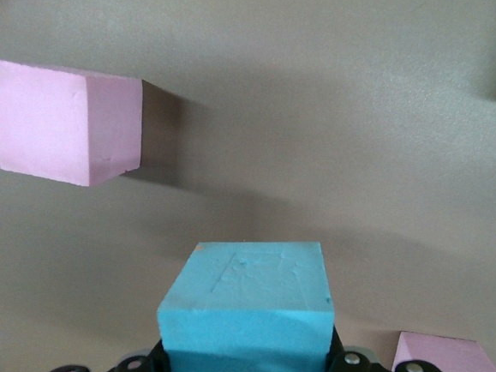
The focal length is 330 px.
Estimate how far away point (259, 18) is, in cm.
20.4
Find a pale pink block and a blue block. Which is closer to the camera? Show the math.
Pale pink block: at (461, 359), depth ≈ 23.3 cm
Blue block: at (246, 316), depth ≈ 10.8 cm
Compare the depths: 10.8 < 23.3
Closer to the camera: blue block
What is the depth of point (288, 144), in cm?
22.7
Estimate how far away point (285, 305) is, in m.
0.11
